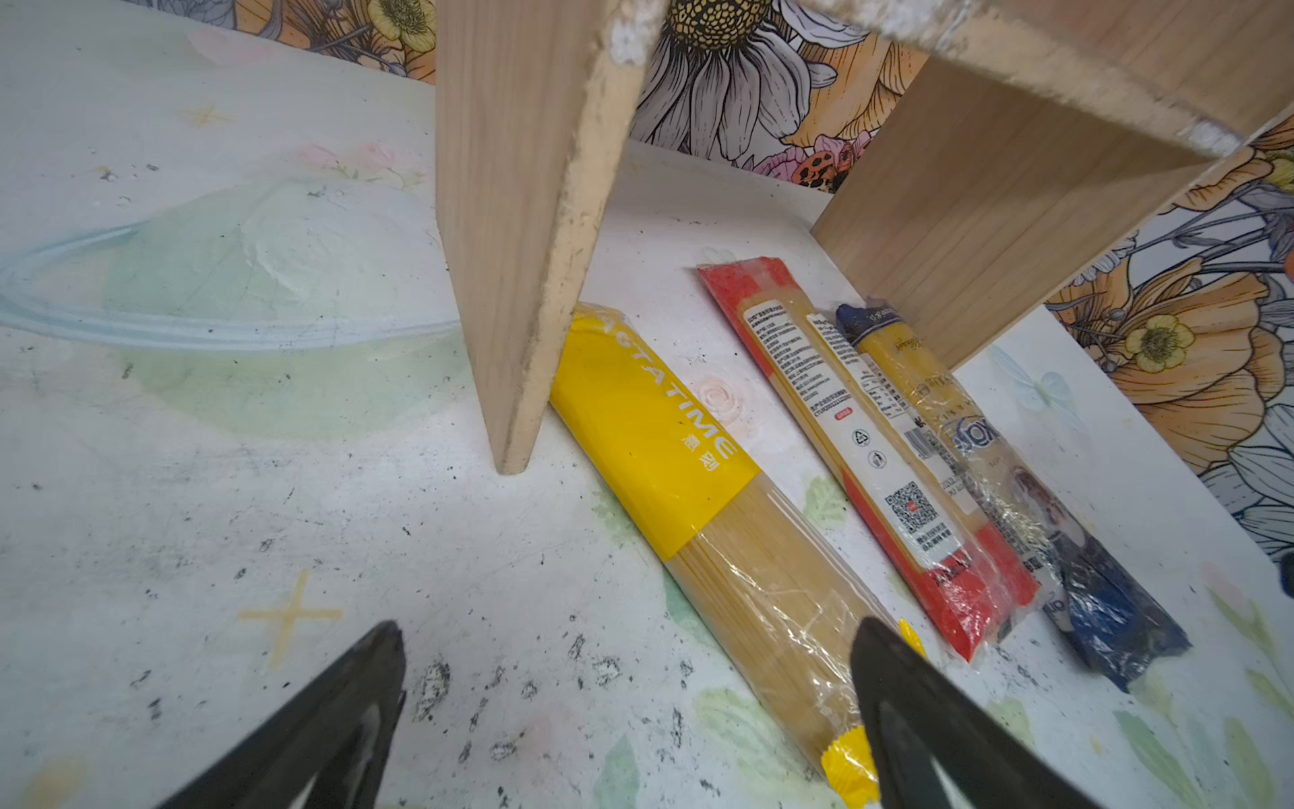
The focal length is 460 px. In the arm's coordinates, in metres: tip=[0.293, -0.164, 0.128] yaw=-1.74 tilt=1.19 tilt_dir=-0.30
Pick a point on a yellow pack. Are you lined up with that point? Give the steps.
Yellow pack: at (662, 450)
Where the gripper would land if lowered straight down: (532, 723)
Error right in the image ≈ 0.046 m
Error up in the image ≈ 0.105 m
Image right, in the arm's axes = (cos(yaw), sin(yaw)) = (cos(-1.74), sin(-1.74)) = (-0.168, -0.986)
Image up, in the arm's axes = (-sin(yaw), cos(yaw)) = (0.986, -0.168)
Move = error right * image right + error up * image up = 0.046 * (-0.168, -0.986) + 0.105 * (0.986, -0.168) = (0.096, -0.063) m
Target = tip + move = (0.293, -0.164) + (0.096, -0.063) = (0.389, -0.227) m
Length of the move = sqrt(0.096^2 + (-0.063)^2) = 0.115 m
Lined up (within 0.02 m)? 0.115 >= 0.02, so no
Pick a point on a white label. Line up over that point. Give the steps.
White label: at (910, 510)
Where the gripper would land if lowered straight down: (532, 723)
Error right in the image ≈ 0.208 m
Error up in the image ≈ 0.101 m
Image right, in the arm's axes = (cos(yaw), sin(yaw)) = (cos(-1.74), sin(-1.74)) = (-0.168, -0.986)
Image up, in the arm's axes = (-sin(yaw), cos(yaw)) = (0.986, -0.168)
Move = error right * image right + error up * image up = 0.208 * (-0.168, -0.986) + 0.101 * (0.986, -0.168) = (0.065, -0.222) m
Target = tip + move = (0.293, -0.164) + (0.065, -0.222) = (0.358, -0.386) m
Length of the move = sqrt(0.065^2 + (-0.222)^2) = 0.231 m
Lined up already (within 0.02 m)? 0.231 >= 0.02, so no
